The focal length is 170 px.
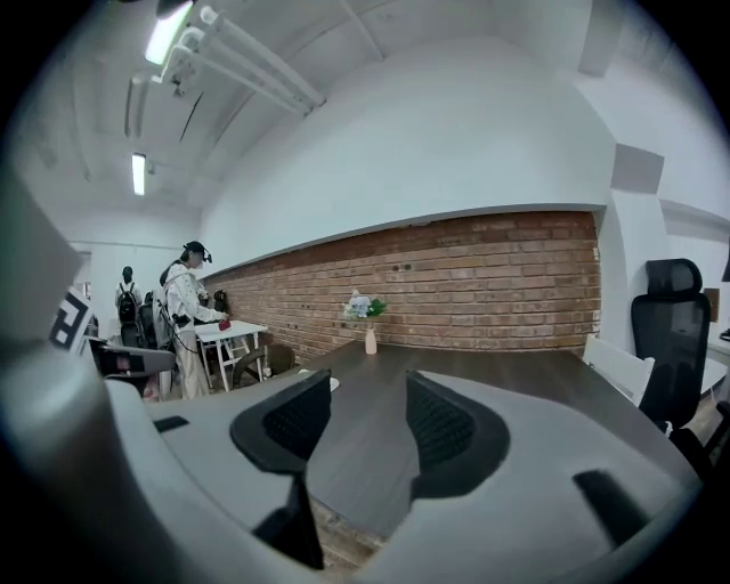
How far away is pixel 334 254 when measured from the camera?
3.866 feet

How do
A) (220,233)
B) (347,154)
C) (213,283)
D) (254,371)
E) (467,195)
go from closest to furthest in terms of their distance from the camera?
(467,195) < (347,154) < (254,371) < (220,233) < (213,283)

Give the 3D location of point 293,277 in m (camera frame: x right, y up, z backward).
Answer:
(-0.624, 0.085, -1.395)

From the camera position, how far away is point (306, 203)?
3.679 ft

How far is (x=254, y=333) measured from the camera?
54.93 inches

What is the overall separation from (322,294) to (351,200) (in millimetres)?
680

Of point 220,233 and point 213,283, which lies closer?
point 220,233

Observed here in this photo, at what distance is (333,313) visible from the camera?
118.6 centimetres

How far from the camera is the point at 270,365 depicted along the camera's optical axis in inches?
46.39

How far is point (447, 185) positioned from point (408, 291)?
22.44 inches

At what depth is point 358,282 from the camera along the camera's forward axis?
3.564 feet

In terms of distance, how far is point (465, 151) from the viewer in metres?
0.625

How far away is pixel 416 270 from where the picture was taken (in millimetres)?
911

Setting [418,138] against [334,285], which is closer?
[418,138]

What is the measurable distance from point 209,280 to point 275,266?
267.5cm

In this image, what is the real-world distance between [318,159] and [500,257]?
4.354 feet

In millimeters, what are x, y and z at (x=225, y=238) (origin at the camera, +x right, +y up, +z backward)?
(-1952, 671, -1933)
